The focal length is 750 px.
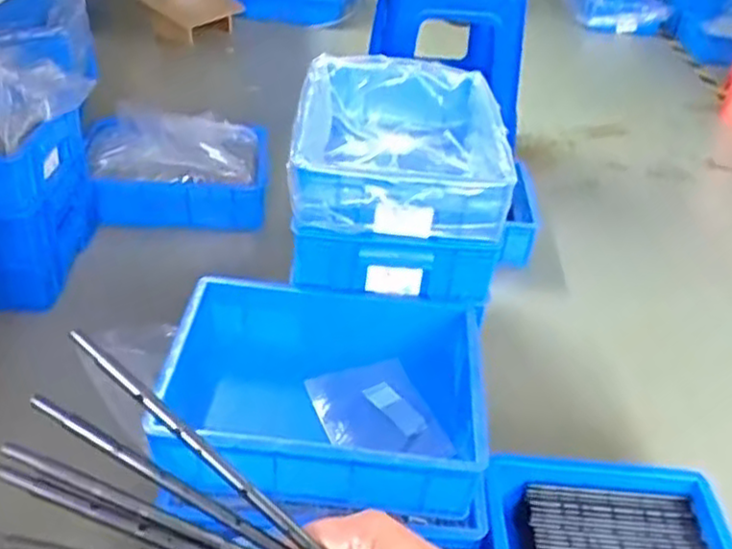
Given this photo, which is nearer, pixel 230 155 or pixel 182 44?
pixel 230 155

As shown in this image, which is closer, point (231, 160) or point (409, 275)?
point (409, 275)

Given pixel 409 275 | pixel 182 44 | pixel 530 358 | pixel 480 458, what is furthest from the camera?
pixel 182 44

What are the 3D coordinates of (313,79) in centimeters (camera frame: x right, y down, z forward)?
(-9.2, -34.3, 130.6)

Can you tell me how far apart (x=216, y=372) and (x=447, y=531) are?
389mm

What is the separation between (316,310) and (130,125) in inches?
31.65

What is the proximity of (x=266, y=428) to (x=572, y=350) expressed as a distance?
2.916 ft

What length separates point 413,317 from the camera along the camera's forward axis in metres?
1.14

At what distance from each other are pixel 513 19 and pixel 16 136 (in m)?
1.23

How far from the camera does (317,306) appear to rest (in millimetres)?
1126

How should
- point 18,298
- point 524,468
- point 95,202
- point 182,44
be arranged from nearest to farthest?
point 524,468, point 18,298, point 95,202, point 182,44

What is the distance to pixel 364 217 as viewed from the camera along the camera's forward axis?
3.484ft

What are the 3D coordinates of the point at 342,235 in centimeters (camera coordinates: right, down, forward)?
(-3.4, -5.6, 107.4)

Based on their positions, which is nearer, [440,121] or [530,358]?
[440,121]

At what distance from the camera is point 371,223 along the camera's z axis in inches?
42.19

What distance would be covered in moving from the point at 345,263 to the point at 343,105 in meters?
0.43

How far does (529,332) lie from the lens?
5.812ft

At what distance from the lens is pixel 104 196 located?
161.7cm

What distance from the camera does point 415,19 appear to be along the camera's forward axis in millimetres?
1851

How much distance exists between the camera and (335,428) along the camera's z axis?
1.04 meters

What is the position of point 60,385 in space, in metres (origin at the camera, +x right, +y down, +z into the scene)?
(-0.432, 0.157, 1.053)

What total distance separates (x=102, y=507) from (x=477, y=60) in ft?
6.24

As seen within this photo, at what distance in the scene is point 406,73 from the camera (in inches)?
54.62
